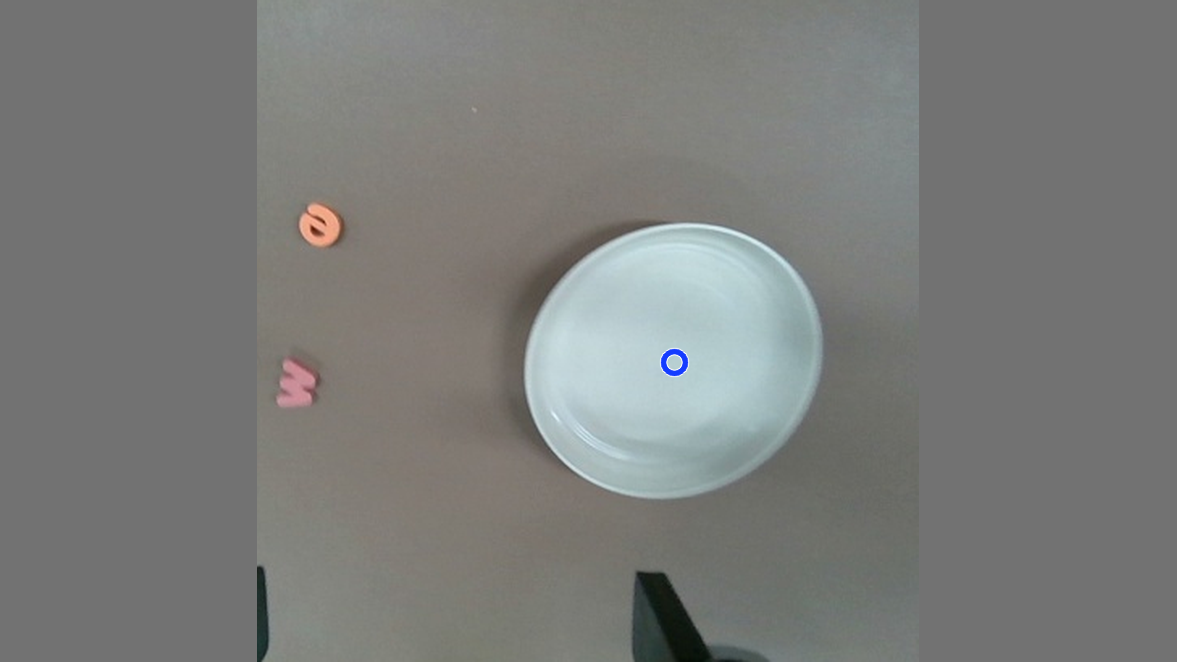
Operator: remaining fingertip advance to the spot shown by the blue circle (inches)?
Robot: 11.0 in
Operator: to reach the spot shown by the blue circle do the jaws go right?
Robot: yes
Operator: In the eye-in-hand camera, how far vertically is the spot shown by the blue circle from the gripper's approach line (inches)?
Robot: up by 1.0 in
